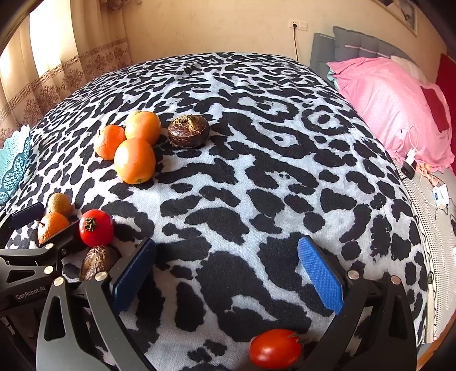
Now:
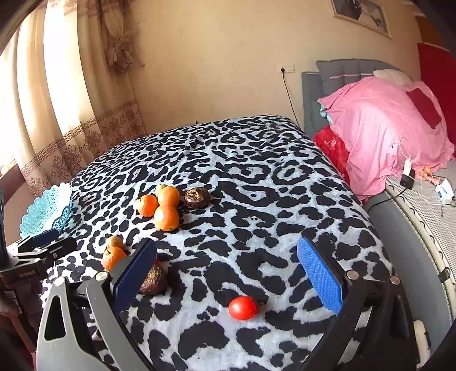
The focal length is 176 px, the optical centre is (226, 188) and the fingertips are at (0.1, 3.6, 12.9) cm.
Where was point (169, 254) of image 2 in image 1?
[134, 228]
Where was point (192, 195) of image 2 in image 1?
[182, 125]
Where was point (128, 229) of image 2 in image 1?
[81, 179]
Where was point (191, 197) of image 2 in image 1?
[179, 128]
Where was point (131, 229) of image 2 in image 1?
[84, 179]
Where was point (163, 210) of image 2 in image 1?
[129, 146]
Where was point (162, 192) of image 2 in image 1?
[134, 119]
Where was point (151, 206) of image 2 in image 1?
[114, 141]
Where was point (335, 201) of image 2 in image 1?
[383, 173]
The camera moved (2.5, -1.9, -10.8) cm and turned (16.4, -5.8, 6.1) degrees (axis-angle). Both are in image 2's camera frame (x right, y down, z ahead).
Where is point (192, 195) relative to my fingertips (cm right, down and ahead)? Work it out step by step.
Match in image 1: (182, 125)
Lens distortion: too large to triangulate
Estimated depth ≈ 27.3 cm
Right of the camera = (x - centre x) · depth / focal length = (192 - 226) · 27.3 / 176 = -5.3 cm
Down from the camera = (y - centre y) · depth / focal length = (195 - 188) · 27.3 / 176 = 1.1 cm
Offset = (right, down, depth) - fingertips = (-5.3, 1.1, 27.3) - (0.1, 3.6, 12.9) = (-5.4, -2.5, 14.4) cm
Between the fingers? no
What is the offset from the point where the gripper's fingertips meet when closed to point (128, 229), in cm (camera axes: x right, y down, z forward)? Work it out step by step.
Match in image 1: (81, 179)
Lens distortion: too large to triangulate
Estimated depth ≈ 26.4 cm
Right of the camera ≈ -16.9 cm
Down from the camera ≈ 7.0 cm
Offset = (right, down, depth) - fingertips = (-16.9, 7.0, 26.4) - (0.1, 3.6, 12.9) = (-17.0, 3.4, 13.5) cm
Between the fingers? no
